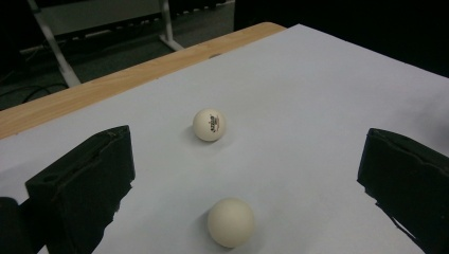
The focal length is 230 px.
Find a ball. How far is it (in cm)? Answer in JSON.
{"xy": [231, 215], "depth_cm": 18.5}
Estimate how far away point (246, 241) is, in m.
0.189
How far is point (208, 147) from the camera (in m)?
0.282
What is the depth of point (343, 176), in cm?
25.9
